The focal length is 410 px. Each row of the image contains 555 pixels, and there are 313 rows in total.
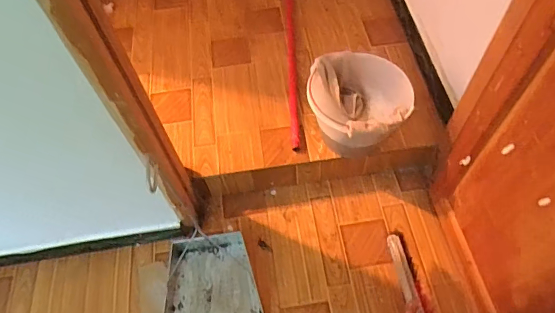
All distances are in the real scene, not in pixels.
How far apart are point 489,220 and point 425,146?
0.417 metres

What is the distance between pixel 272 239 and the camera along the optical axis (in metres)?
1.336

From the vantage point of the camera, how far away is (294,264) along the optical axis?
128.9cm

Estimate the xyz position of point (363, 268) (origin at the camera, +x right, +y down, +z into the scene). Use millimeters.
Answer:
(266, 345, 1276)

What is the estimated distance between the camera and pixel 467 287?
1.197 metres

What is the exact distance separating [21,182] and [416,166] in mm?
1462

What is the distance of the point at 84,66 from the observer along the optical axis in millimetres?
704

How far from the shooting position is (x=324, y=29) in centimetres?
161.5

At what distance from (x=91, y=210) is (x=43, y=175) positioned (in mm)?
286

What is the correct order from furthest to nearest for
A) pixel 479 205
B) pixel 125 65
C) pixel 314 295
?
pixel 314 295
pixel 479 205
pixel 125 65

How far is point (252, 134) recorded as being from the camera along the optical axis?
1376 millimetres

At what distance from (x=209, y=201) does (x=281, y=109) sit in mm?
398

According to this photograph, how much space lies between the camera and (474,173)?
1049 millimetres

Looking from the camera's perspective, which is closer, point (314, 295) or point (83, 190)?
point (314, 295)

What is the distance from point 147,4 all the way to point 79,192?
2.770ft

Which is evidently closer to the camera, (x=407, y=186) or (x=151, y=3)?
(x=407, y=186)

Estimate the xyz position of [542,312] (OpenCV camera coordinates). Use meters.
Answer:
(0.578, 0.340, 0.901)

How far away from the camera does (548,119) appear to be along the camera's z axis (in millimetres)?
774

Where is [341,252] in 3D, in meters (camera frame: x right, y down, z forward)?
(0.201, 0.304, 1.303)

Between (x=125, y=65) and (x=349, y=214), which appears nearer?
(x=125, y=65)

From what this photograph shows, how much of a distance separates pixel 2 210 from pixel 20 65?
0.605m

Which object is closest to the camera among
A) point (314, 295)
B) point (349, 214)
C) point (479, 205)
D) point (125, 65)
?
point (125, 65)

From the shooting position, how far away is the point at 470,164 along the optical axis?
1.060m
